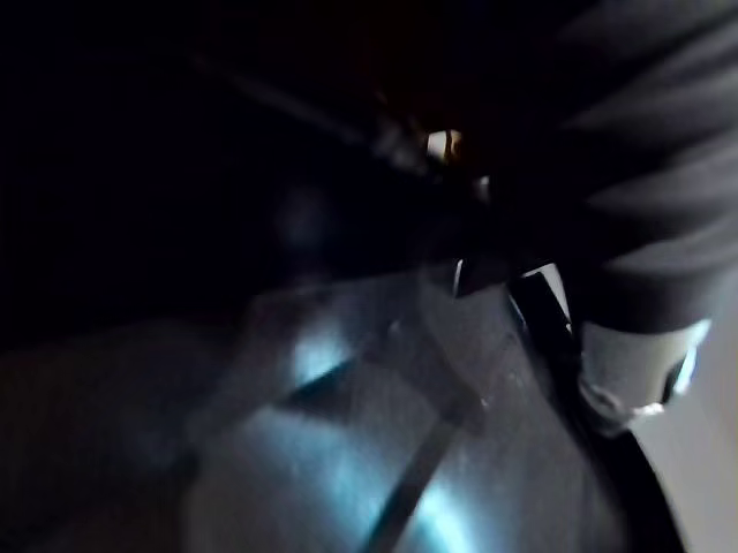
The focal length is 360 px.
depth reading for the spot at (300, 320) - 7.0 centimetres
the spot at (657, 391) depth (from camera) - 9.5 centimetres
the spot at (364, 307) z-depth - 7.8 centimetres
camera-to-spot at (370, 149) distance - 8.4 centimetres
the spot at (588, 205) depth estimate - 7.9 centimetres
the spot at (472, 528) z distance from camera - 7.7 centimetres
